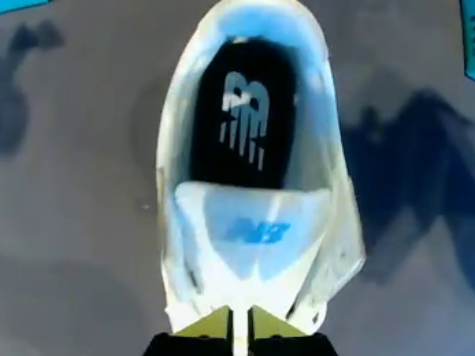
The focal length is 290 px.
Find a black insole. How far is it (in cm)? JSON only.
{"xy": [245, 97], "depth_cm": 16.7}
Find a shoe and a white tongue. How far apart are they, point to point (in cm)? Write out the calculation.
Shoe: pixel (245, 214), depth ≈ 10.8 cm
White tongue: pixel (252, 240), depth ≈ 11.2 cm
Gap across the image ≈ 1.1 cm
Depth gap = 11.2 − 10.8 = 0.4 cm
Distance = √(gap across the image² + depth gap²) = √(1.1² + 0.4²) = 1.2 cm
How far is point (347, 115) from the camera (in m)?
0.214
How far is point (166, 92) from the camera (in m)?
0.201
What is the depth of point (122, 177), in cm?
21.3
